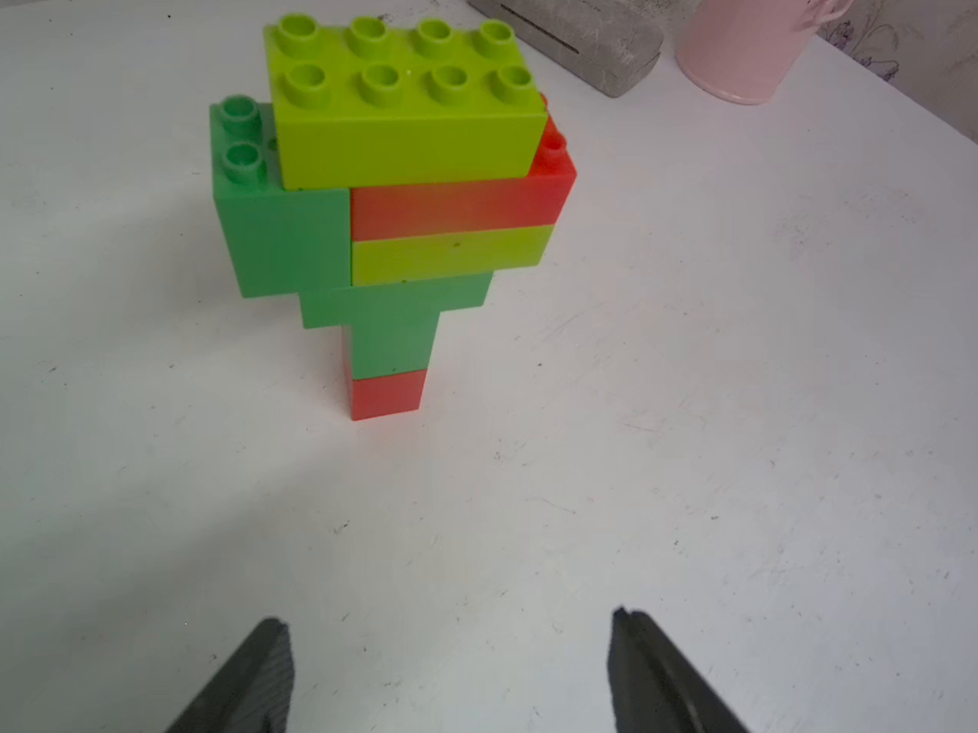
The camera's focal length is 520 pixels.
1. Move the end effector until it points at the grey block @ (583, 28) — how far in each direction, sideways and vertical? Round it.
Right by 0.09 m, up by 0.11 m
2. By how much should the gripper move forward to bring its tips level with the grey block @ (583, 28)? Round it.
Around 0.39 m
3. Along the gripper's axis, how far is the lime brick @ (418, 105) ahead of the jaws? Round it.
Around 0.06 m
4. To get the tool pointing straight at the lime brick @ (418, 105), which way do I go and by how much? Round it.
Left by 0.01 m, up by 0.08 m
